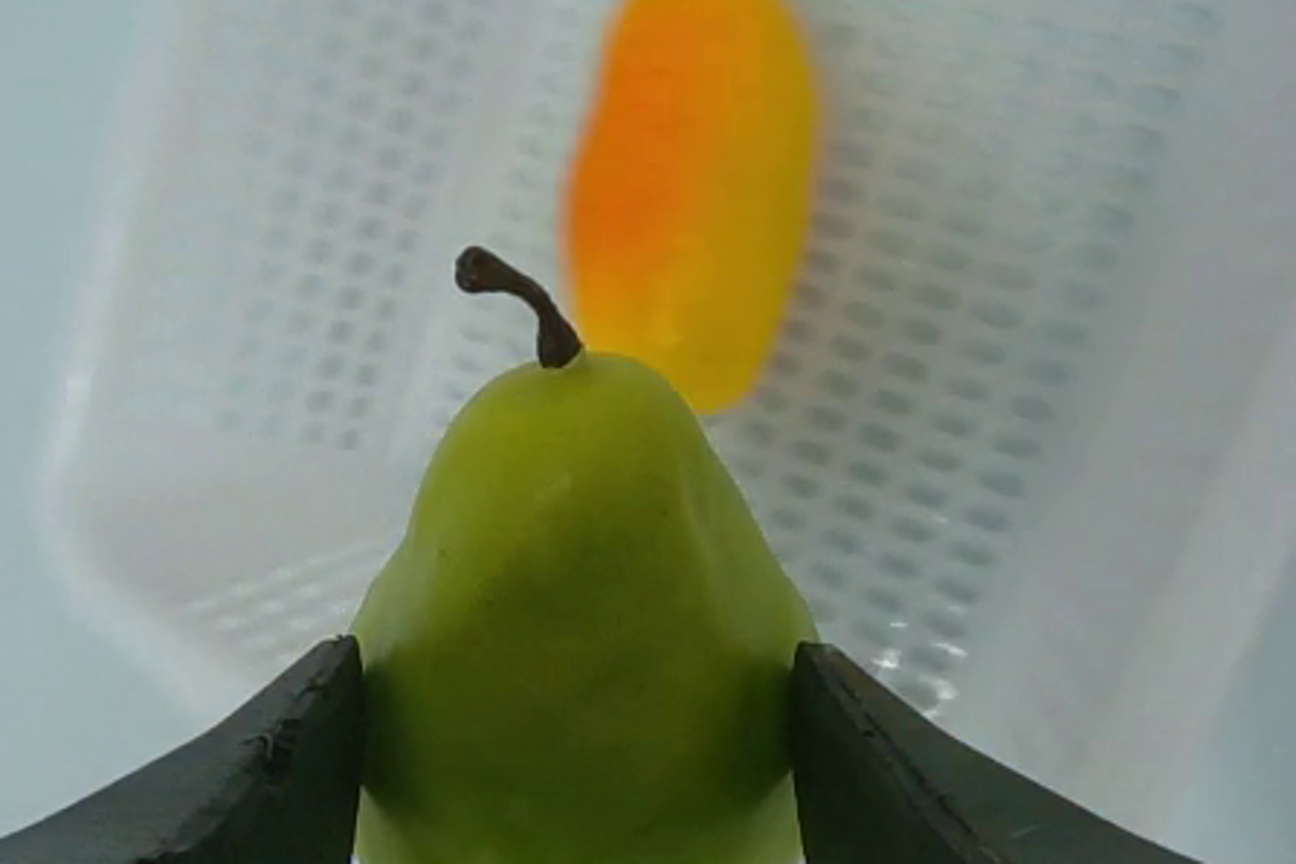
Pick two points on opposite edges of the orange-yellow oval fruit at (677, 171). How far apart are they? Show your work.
Actual size: about 6.1 cm
Edges: (577, 143), (809, 208)
Size in the image = sqrt((809 - 577)^2 + (208 - 143)^2) = 241 px
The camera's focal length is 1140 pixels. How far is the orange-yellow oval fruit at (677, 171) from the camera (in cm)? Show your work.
Distance from the camera = focal length * actual size / size in the image = 1140 * 6.1 / 241 = 28.9 cm
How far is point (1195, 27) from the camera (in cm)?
26.3
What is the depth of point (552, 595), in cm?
12.8
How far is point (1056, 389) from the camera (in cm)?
27.8
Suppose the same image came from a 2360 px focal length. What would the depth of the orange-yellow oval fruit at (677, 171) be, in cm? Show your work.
Distance from the camera = focal length * actual size / size in the image = 2360 * 6.1 / 241 = 59.7 cm
